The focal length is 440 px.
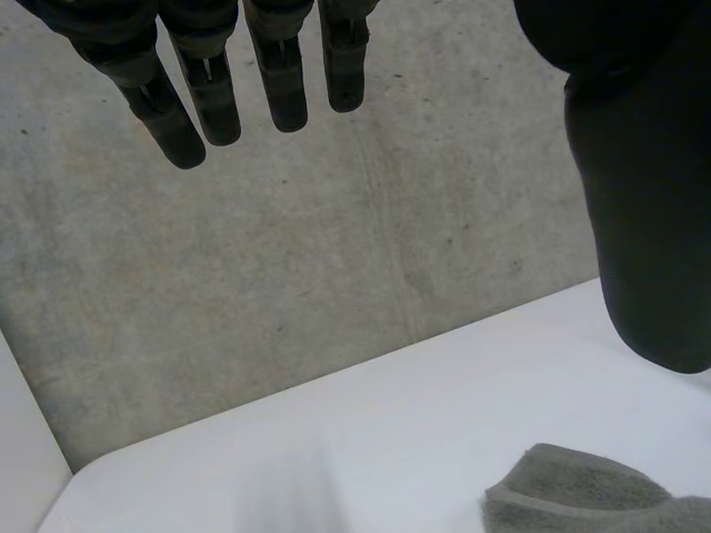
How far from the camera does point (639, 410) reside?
453 mm

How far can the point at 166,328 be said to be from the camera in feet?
2.140

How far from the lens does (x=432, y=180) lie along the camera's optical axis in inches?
27.84

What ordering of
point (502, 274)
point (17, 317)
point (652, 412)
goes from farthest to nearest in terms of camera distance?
point (502, 274) > point (17, 317) > point (652, 412)

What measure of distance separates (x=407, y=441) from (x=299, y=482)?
13.0cm

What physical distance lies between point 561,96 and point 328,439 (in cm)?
66.4

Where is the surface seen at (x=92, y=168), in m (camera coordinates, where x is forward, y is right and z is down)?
(0.591, -0.361, -0.140)

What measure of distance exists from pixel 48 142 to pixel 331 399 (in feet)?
1.716

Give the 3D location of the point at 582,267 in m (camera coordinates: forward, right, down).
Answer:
(0.803, 0.418, -0.006)

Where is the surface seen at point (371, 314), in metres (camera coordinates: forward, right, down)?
(0.723, 0.025, 0.074)

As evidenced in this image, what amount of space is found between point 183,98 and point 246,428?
0.474 metres

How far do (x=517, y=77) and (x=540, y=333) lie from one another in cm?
41.6

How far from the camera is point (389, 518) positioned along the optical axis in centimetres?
40.6

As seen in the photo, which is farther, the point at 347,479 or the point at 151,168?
the point at 151,168

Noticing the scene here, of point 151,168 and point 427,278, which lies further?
point 427,278

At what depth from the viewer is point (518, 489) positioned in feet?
1.300

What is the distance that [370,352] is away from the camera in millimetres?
734

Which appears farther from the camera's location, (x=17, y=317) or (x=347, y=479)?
(x=17, y=317)

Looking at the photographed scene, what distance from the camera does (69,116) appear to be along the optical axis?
1.884ft

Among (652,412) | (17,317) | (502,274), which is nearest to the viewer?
(652,412)

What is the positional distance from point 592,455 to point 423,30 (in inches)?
24.03

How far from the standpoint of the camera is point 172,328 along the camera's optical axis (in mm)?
654

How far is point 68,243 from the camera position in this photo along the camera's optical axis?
60.1 centimetres
